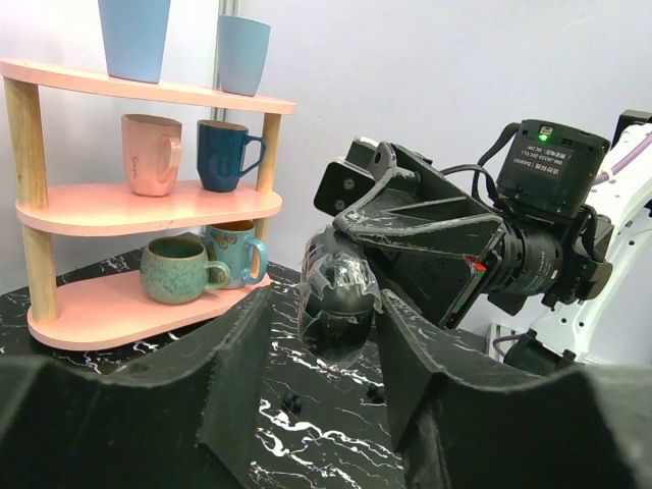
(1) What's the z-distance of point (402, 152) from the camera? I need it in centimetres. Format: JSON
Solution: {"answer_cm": 23.8}
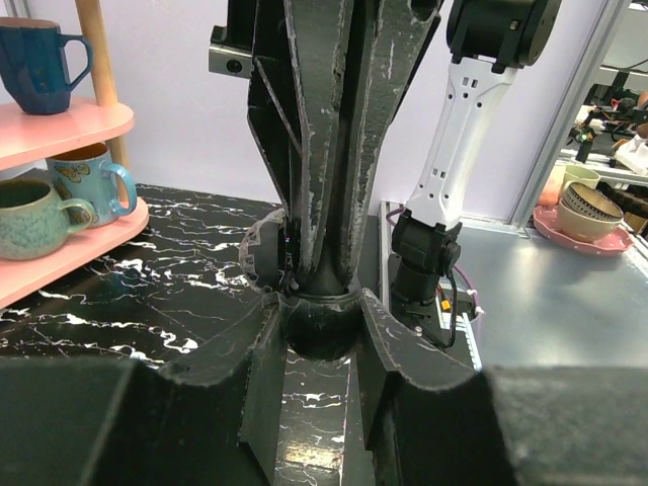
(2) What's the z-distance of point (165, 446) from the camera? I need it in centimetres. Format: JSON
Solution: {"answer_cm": 3.4}
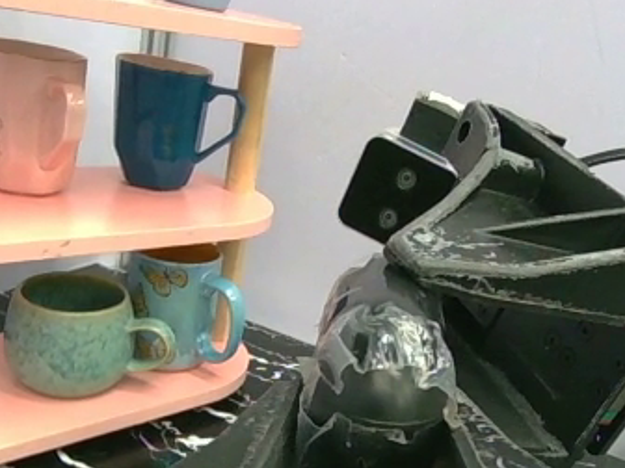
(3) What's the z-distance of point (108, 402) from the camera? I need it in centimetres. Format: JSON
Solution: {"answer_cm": 64.4}
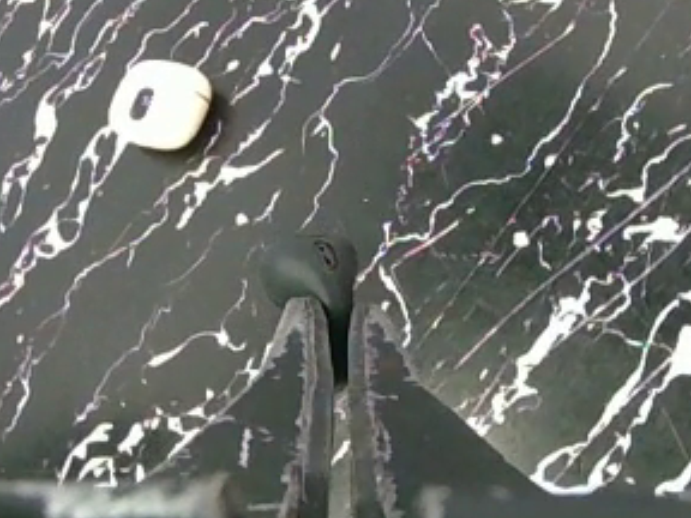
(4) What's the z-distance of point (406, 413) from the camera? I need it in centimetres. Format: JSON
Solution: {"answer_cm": 9.6}
